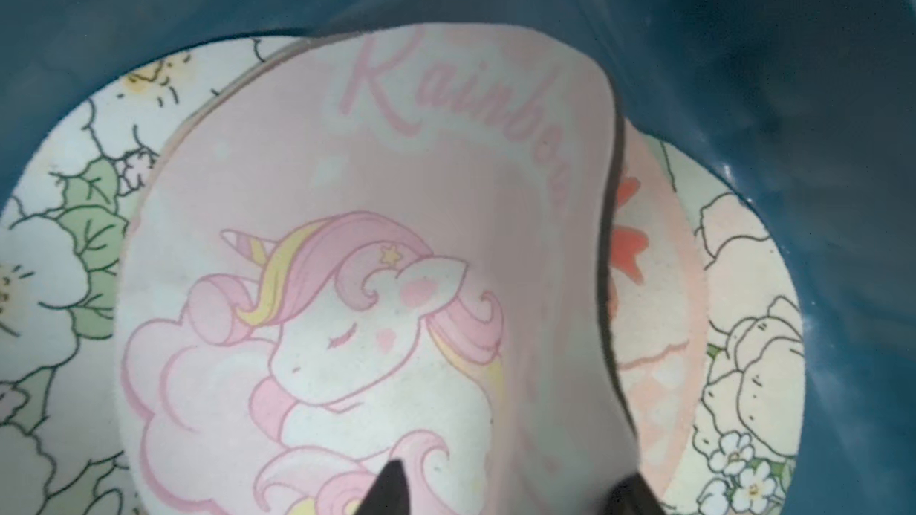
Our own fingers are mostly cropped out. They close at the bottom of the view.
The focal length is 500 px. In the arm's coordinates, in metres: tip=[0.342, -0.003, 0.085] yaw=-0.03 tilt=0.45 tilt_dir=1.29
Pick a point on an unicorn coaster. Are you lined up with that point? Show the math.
Unicorn coaster: pixel (329, 301)
Where the gripper would land: (486, 385)
Gap right in the image ≈ -0.044 m
Gap up in the image ≈ 0.023 m
Image right, in the arm's axes = (cos(yaw), sin(yaw)) = (cos(-0.03), sin(-0.03)) = (1.000, -0.030)
Image up, in the arm's axes = (-sin(yaw), cos(yaw)) = (0.030, 1.000)
Move = gap right × image right + gap up × image up = -0.044 × (1.000, -0.030) + 0.023 × (0.030, 1.000) = (-0.043, 0.024) m
Goal = tip + move = (0.342, -0.003) + (-0.043, 0.024) = (0.299, 0.021) m
Length of the move = √((-0.043)² + 0.024²) = 0.049 m
Lined up (within 0.02 m)? 0.049 ≥ 0.02, so no
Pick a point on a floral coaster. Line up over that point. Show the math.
Floral coaster: pixel (35, 301)
Where the gripper would land: (486, 385)
Gap right in the image ≈ -0.124 m
Gap up in the image ≈ 0.022 m
Image right, in the arm's axes = (cos(yaw), sin(yaw)) = (cos(-0.03), sin(-0.03)) = (1.000, -0.030)
Image up, in the arm's axes = (-sin(yaw), cos(yaw)) = (0.030, 1.000)
Move = gap right × image right + gap up × image up = -0.124 × (1.000, -0.030) + 0.022 × (0.030, 1.000) = (-0.123, 0.026) m
Goal = tip + move = (0.342, -0.003) + (-0.123, 0.026) = (0.219, 0.023) m
Length of the move = √((-0.123)² + 0.026²) = 0.126 m
Lined up before moving (within 0.02 m)? 0.126 ≥ 0.02, so no
